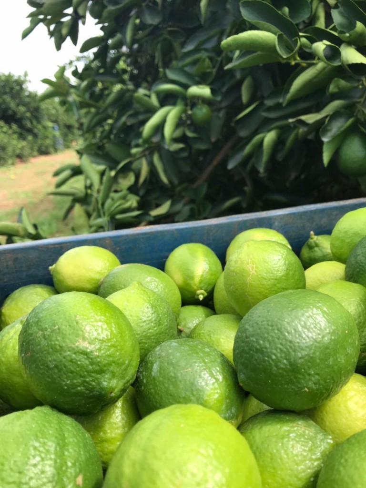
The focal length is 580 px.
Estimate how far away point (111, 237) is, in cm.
49.9
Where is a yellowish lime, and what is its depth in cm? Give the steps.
Location: (255, 237)
Edge pixels: (228, 244), (284, 236)
Size in the image = sqrt((284 - 228)^2 + (244 - 236)^2) = 57 px
Physical size: about 4.6 cm
Depth = focal length * physical size / size in the image = 580 * 4.6 / 57 = 46.8 cm
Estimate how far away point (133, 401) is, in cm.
35.8
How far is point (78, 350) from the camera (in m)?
0.327
